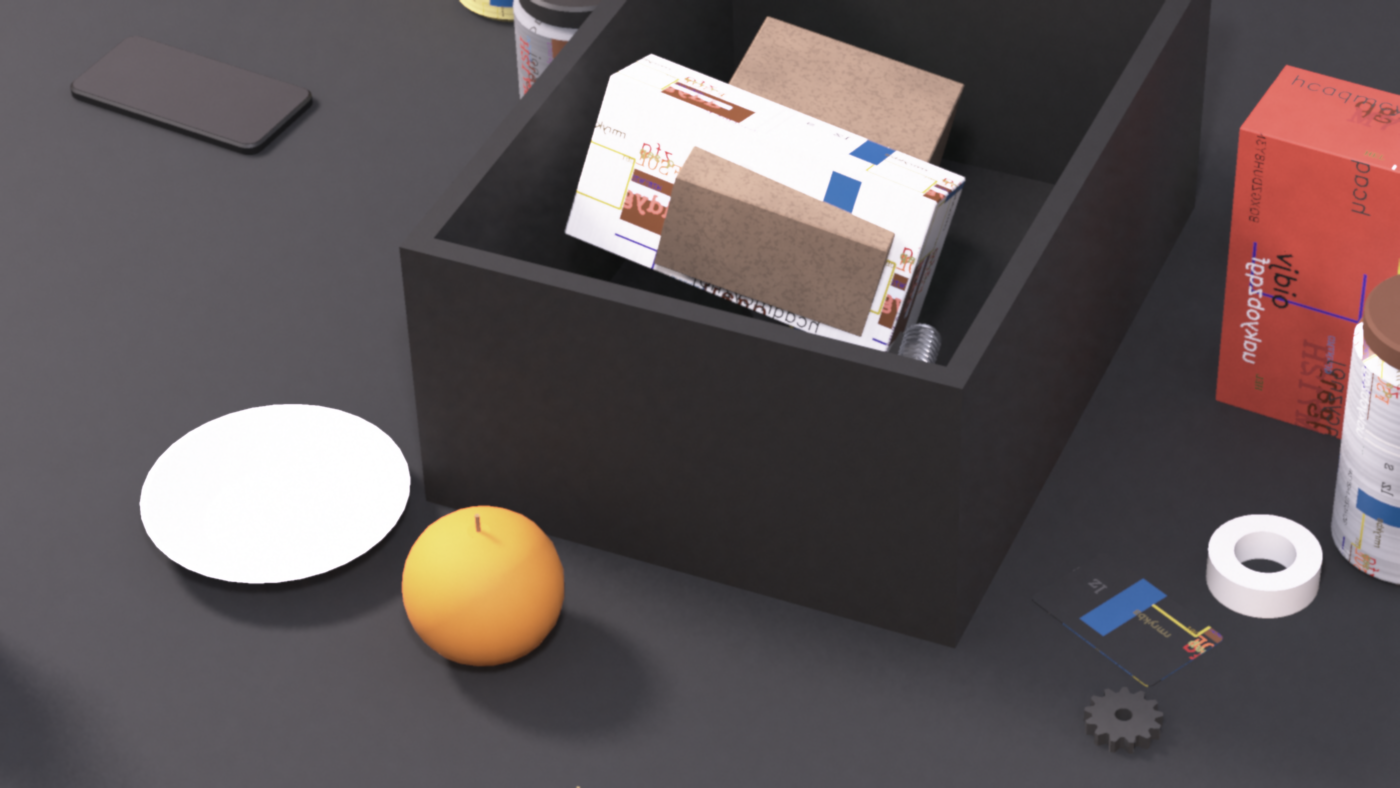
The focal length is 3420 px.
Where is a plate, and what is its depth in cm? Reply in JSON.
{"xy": [275, 493], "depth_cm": 182.1}
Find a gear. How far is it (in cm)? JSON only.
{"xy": [1120, 731], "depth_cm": 166.2}
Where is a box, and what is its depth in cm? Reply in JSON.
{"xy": [784, 223], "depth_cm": 173.5}
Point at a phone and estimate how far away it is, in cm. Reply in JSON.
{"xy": [192, 95], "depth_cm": 210.3}
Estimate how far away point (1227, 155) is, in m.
2.04
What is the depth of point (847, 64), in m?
1.85
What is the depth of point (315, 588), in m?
1.77
